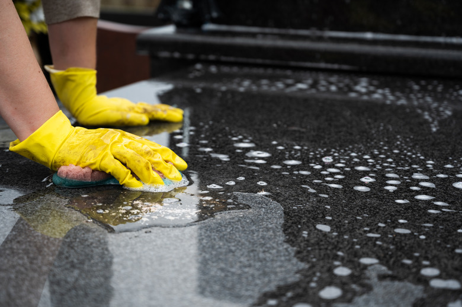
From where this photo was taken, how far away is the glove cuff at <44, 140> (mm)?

979

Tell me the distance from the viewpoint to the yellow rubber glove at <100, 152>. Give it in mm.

975

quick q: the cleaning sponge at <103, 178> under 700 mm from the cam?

no

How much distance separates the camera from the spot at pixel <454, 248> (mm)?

846

